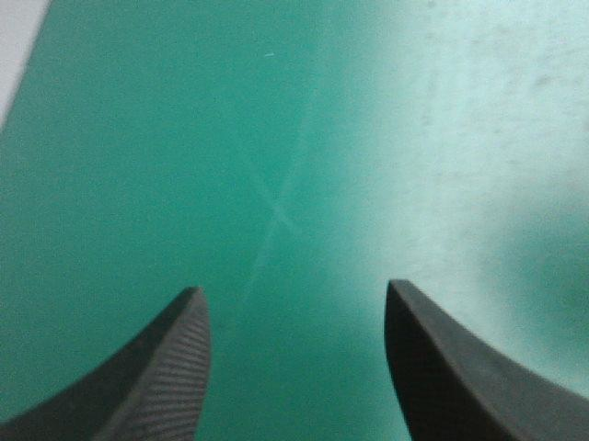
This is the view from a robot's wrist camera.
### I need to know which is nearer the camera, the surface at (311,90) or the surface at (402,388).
The surface at (402,388), I think.

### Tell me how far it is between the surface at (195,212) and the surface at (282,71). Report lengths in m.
Looks like 0.103 m.

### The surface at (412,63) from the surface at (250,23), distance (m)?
Somewhere around 0.109 m.

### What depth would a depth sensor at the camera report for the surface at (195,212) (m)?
Roughly 0.267 m.

